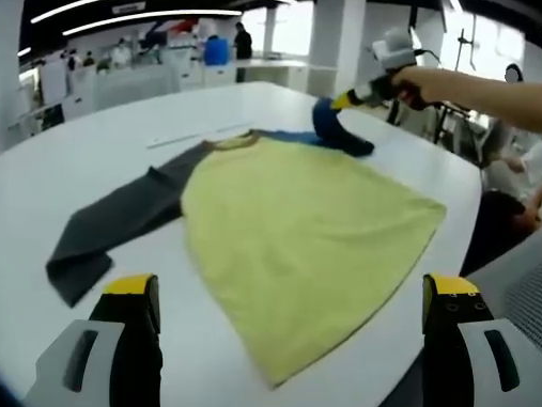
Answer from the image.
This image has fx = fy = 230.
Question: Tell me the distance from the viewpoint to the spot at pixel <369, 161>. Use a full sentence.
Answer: From the viewpoint of this photo, the spot at pixel <369, 161> is 43.8 cm away.

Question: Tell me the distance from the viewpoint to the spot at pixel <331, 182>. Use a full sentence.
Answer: From the viewpoint of this photo, the spot at pixel <331, 182> is 36.4 cm away.

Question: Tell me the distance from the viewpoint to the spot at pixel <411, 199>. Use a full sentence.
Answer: From the viewpoint of this photo, the spot at pixel <411, 199> is 33.1 cm away.

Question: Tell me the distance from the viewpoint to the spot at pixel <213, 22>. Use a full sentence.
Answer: From the viewpoint of this photo, the spot at pixel <213, 22> is 466.0 cm away.

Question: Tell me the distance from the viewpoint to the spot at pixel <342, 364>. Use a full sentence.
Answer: From the viewpoint of this photo, the spot at pixel <342, 364> is 15.1 cm away.

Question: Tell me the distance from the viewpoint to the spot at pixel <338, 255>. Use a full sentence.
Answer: From the viewpoint of this photo, the spot at pixel <338, 255> is 24.7 cm away.

